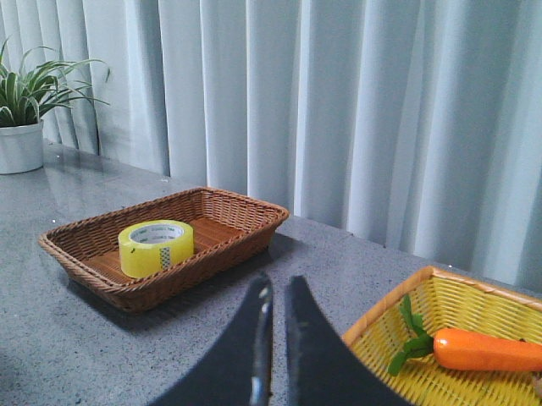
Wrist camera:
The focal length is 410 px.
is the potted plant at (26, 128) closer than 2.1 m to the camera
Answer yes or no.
Yes

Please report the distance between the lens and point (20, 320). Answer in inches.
About 20.7 in.

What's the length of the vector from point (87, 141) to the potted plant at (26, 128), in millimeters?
Roughly 228 mm in a straight line.

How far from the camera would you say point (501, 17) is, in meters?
Point (501, 17) sits about 0.592 m away.

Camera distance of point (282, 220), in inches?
Maybe 27.2 in.

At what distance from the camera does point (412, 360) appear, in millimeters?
About 453 mm from the camera.

